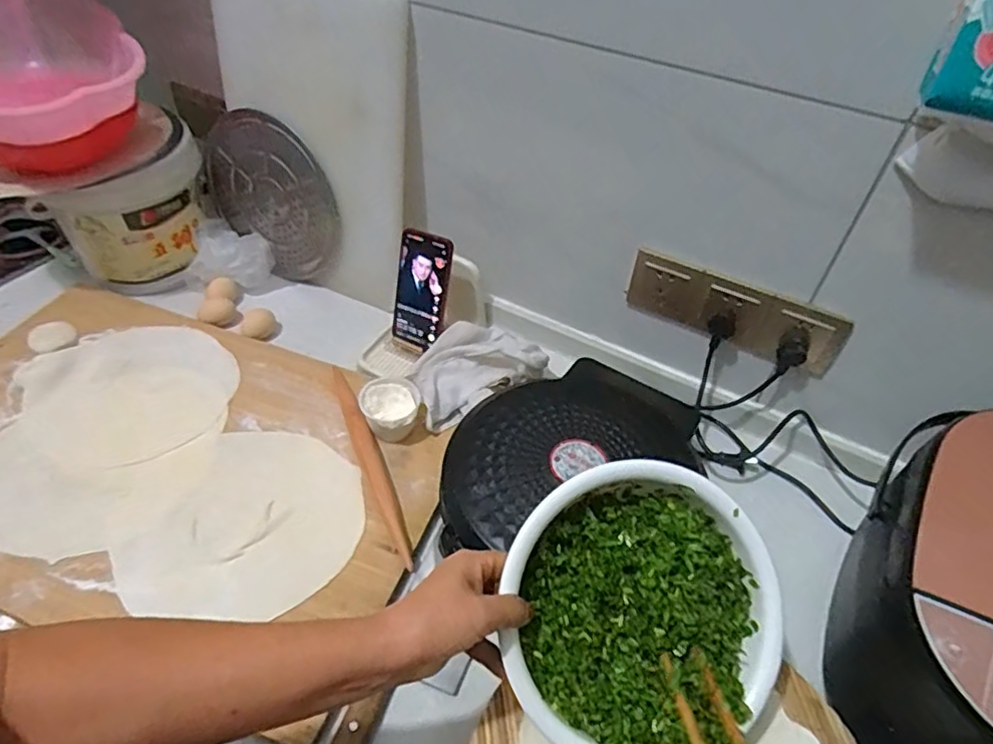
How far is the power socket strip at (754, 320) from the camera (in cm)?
75.2
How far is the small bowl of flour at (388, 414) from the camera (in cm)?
77.0
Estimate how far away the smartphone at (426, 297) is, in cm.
85.2
